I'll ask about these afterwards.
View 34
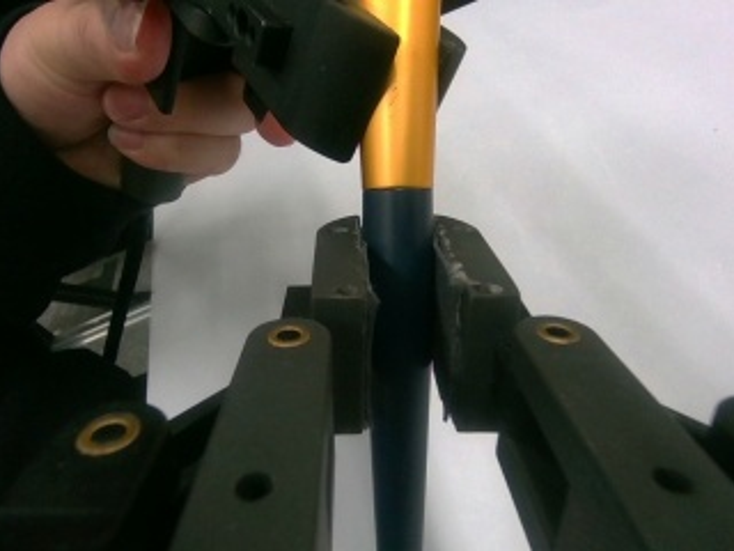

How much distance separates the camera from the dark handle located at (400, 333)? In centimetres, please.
9.6
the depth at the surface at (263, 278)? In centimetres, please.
28.2
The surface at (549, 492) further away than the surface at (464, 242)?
no
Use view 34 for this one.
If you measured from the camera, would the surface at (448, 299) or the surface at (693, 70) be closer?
surface at (448, 299)
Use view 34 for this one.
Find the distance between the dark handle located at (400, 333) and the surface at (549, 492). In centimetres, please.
3.9
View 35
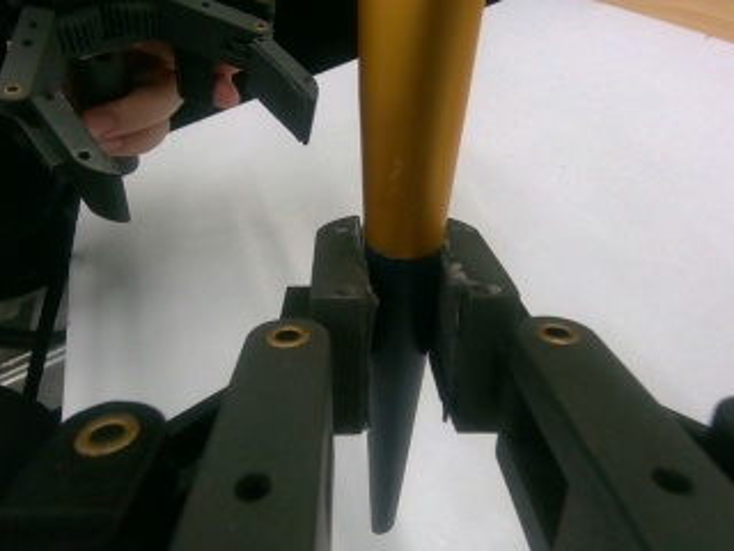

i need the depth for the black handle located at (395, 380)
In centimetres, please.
10.2
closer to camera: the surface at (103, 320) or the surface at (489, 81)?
surface at (103, 320)
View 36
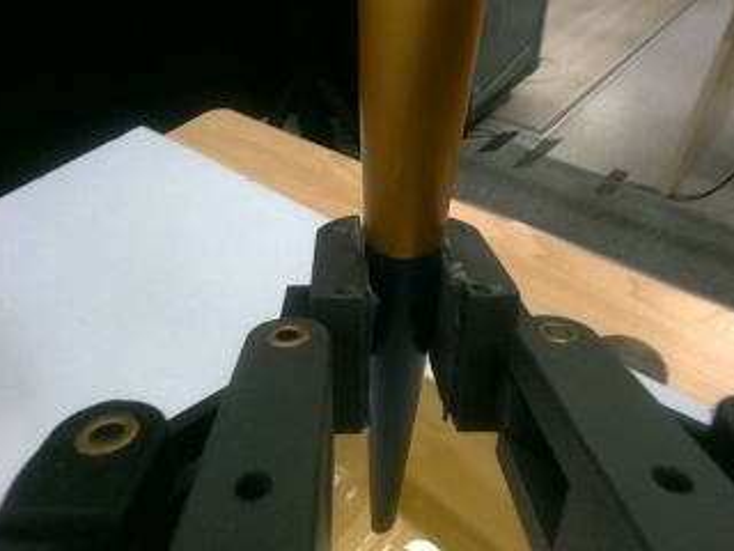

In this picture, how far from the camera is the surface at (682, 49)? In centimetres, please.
213.3
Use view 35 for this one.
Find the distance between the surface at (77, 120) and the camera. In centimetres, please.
15.1
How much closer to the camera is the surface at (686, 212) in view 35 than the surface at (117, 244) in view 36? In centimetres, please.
16.7
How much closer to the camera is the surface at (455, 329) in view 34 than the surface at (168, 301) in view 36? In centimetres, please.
29.6
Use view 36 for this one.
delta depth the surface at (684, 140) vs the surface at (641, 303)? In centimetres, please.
106.5
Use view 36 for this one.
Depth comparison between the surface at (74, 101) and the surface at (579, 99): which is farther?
surface at (579, 99)
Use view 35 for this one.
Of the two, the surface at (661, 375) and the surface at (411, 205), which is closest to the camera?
surface at (411, 205)
